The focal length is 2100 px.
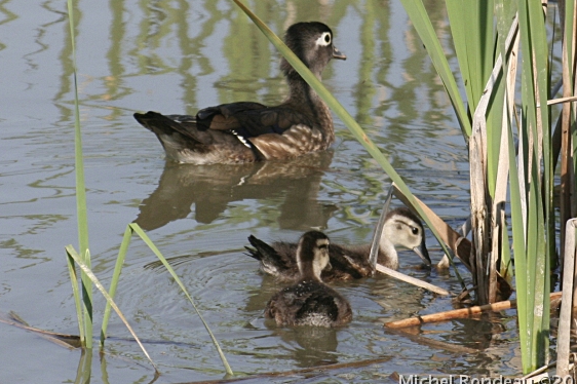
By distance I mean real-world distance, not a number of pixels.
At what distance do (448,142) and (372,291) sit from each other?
5087mm

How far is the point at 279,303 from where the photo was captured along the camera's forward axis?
400 inches

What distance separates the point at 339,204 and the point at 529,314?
623 cm

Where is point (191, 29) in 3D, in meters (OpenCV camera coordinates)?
(-1.00, -1.69, 21.80)

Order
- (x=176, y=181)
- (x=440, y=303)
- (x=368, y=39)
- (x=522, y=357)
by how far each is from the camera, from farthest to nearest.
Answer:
(x=368, y=39) → (x=176, y=181) → (x=440, y=303) → (x=522, y=357)

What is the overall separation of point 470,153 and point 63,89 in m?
9.28

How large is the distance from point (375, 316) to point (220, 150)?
6183 millimetres

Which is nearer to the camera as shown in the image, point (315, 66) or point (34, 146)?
point (34, 146)

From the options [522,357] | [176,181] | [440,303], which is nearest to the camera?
[522,357]

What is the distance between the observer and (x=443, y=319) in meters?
10.1

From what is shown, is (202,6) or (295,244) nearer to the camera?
(295,244)

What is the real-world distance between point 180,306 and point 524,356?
97.0 inches

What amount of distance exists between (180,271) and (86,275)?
285cm

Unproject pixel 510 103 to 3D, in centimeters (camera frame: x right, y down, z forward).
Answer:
(89, -36, 843)

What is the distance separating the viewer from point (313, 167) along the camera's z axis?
1650 centimetres

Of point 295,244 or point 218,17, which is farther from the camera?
point 218,17

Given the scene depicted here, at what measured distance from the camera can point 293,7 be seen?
23408 millimetres

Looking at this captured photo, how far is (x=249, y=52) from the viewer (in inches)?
823

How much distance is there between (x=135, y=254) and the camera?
11.8 metres

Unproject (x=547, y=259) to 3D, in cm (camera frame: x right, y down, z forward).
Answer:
(99, 26, 804)

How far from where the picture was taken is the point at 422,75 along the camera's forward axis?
19719mm

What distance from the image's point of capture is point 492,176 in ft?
31.2

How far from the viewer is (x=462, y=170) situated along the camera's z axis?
15250 millimetres
